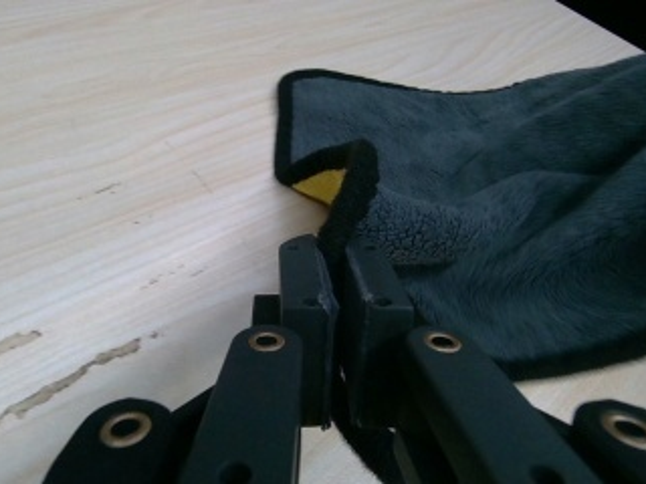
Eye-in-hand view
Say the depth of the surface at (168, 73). 278 mm.
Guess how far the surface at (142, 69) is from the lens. 274 mm.
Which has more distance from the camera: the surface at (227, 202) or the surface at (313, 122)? The surface at (313, 122).
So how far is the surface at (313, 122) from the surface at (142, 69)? 116 mm.
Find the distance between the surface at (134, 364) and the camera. 164 mm.
